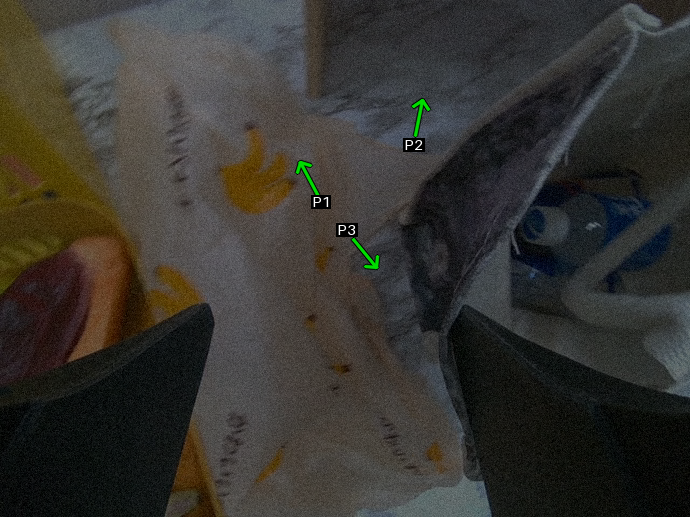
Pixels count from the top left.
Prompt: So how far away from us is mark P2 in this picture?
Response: Roughly 466 millimeters

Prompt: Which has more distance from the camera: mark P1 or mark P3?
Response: Mark P3

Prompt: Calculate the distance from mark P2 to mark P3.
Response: Roughly 202 millimeters

